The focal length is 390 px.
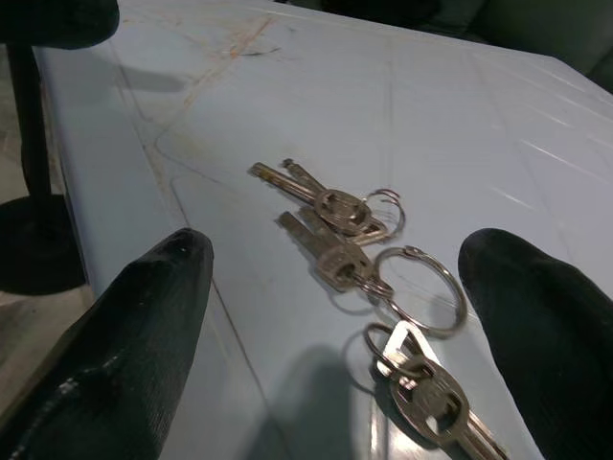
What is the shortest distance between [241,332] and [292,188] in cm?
6.9

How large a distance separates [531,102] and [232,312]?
411mm

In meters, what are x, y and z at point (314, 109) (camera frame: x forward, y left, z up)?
(0.218, -0.004, 0.063)

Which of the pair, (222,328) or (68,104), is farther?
(68,104)

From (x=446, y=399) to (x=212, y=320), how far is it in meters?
0.072

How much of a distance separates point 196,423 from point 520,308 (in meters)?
0.074

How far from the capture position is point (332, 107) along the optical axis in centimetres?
22.8

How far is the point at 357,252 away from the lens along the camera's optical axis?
0.146 m

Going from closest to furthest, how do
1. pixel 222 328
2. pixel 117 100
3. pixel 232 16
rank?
pixel 222 328, pixel 117 100, pixel 232 16

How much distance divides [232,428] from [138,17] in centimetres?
22.7

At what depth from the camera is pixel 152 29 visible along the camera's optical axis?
220 mm

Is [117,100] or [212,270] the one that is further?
[117,100]

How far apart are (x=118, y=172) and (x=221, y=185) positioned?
3.6cm

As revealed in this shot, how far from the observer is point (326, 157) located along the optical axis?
7.36 inches

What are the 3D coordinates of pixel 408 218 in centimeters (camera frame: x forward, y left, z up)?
(17.3, -4.5, 0.2)

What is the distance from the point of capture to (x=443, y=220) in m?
0.182

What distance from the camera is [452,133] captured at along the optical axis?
0.264 meters

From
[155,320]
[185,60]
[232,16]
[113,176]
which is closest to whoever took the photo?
[155,320]

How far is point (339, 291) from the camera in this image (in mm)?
132

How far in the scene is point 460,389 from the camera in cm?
11.7

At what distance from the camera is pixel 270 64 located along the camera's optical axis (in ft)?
0.792

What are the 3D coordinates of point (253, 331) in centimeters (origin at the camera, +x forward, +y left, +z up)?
(11.2, 1.5, -3.1)

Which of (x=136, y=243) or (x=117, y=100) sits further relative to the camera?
(x=117, y=100)
